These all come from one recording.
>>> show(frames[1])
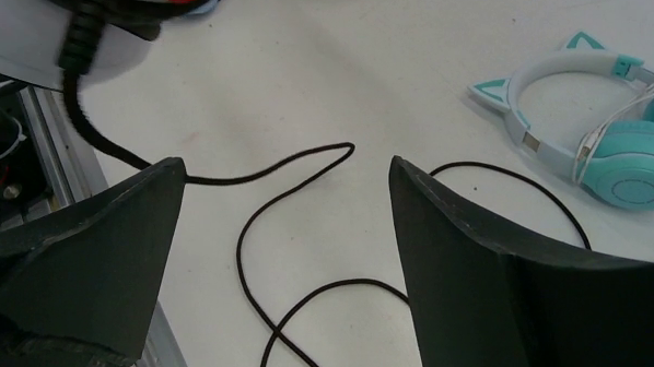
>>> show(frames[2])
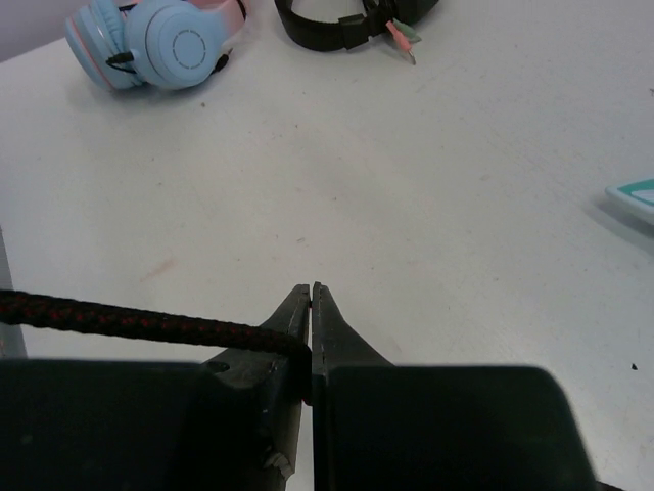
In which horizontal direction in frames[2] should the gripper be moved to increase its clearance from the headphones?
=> right
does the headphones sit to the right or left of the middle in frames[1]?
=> right
